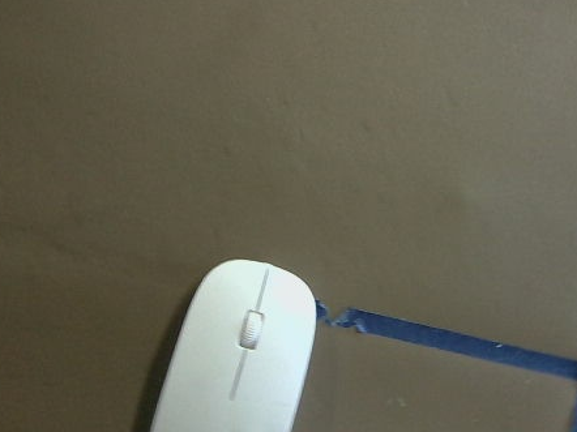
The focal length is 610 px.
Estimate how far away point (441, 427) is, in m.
0.293
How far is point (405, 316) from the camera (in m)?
0.291
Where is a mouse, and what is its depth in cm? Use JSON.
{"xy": [233, 388], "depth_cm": 25.7}
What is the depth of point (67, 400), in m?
0.271
